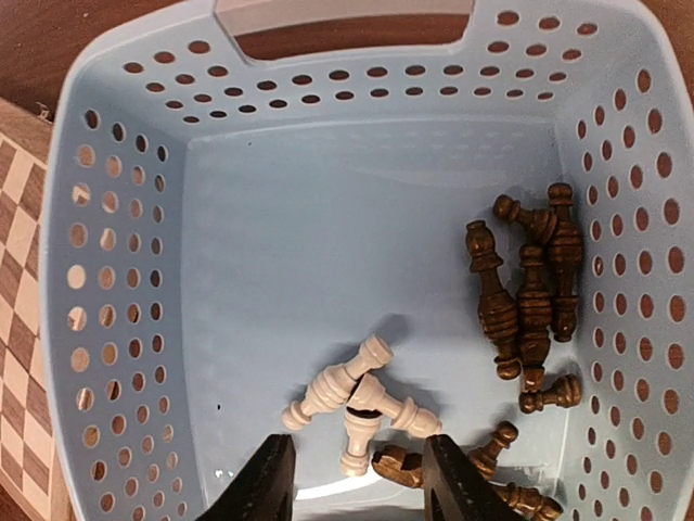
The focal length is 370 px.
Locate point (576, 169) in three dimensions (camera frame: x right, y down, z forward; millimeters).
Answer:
(101, -40, 142)

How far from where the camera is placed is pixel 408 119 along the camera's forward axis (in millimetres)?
162

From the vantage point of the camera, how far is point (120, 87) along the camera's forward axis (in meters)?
0.115

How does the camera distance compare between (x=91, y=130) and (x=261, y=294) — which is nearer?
(x=91, y=130)

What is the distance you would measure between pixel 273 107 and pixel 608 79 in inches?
5.53

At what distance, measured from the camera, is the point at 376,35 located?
109mm

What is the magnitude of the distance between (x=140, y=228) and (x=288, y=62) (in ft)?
0.304

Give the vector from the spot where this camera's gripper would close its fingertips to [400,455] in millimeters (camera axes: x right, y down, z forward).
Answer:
(20, 32, 53)

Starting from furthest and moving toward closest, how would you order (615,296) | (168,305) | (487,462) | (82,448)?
(168,305)
(487,462)
(615,296)
(82,448)

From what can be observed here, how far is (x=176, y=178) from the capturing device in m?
0.166

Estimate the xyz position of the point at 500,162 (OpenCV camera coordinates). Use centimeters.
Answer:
(6.8, -4.4, 15.6)

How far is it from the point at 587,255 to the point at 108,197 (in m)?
0.200

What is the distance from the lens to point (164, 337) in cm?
15.4

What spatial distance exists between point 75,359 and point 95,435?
0.103 ft

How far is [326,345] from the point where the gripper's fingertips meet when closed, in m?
0.072

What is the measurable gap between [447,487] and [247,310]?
12.2 centimetres

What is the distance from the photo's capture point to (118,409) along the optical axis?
0.390ft

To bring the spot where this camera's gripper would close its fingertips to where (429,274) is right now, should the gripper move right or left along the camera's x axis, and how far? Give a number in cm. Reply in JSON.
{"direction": "right", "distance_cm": 3.2}

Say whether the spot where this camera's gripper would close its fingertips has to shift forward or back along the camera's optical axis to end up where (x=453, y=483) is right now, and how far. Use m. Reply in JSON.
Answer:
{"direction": "back", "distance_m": 0.025}

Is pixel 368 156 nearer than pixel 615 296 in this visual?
No

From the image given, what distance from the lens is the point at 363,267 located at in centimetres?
16.1

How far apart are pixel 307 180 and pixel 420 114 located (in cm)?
6.1

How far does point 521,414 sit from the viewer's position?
5.81 inches

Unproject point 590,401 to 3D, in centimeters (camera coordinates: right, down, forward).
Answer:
(10.4, 6.2, 12.9)

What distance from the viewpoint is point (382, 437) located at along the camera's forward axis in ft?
0.507

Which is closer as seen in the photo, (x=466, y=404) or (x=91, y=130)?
(x=91, y=130)

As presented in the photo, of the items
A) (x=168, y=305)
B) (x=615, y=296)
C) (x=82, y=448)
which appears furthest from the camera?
(x=168, y=305)
